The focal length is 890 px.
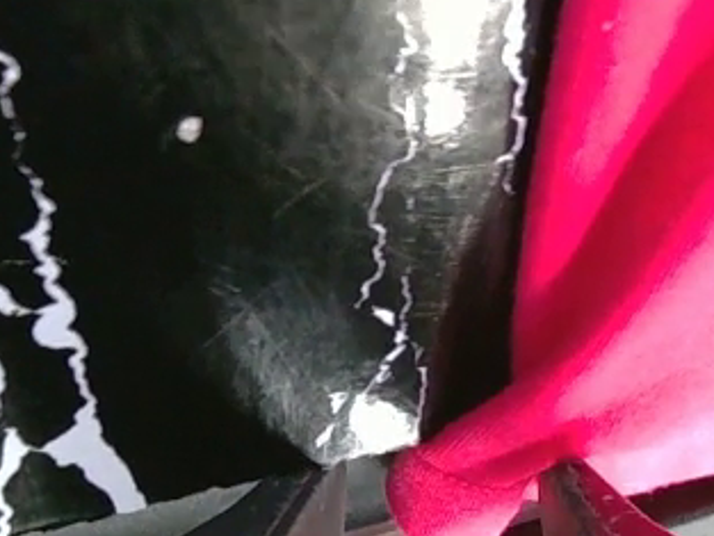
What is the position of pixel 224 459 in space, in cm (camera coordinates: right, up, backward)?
(-1.7, -2.5, -11.5)

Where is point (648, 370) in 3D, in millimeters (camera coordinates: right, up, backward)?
(43, -15, -127)

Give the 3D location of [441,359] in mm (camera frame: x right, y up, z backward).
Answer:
(12, -13, -121)

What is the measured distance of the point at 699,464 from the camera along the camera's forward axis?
15.9 cm

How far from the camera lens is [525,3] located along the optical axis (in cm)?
9.5

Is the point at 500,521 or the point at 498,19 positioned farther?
the point at 500,521

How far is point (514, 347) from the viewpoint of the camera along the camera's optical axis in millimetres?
123

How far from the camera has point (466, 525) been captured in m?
0.138

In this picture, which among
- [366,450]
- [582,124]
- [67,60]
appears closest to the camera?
[67,60]

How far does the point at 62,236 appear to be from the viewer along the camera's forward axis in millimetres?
89

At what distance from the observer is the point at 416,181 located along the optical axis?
0.103 meters

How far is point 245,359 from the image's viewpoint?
0.351ft

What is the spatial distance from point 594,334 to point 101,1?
0.238ft

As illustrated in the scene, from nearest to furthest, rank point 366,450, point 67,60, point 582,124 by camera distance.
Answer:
1. point 67,60
2. point 582,124
3. point 366,450

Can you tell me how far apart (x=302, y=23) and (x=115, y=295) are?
0.034m

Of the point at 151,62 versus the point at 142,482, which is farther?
the point at 142,482

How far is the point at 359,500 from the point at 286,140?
0.073 meters

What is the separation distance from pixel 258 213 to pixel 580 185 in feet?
0.130

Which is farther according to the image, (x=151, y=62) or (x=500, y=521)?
(x=500, y=521)

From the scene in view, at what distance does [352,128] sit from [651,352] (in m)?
0.058

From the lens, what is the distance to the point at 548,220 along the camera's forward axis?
0.362ft

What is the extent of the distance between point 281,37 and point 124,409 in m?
0.046

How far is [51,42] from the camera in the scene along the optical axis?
0.260 ft
